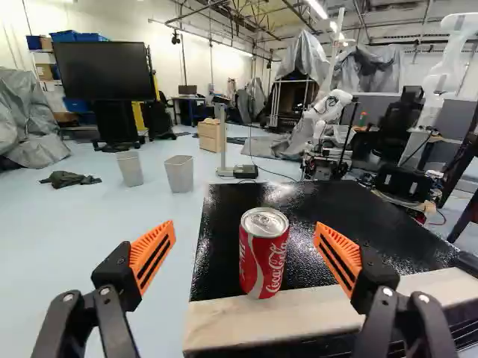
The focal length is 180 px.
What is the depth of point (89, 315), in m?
0.103
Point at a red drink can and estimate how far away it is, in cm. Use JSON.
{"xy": [263, 258], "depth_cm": 19.9}
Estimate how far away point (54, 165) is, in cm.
283.7
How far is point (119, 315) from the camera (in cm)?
9.0
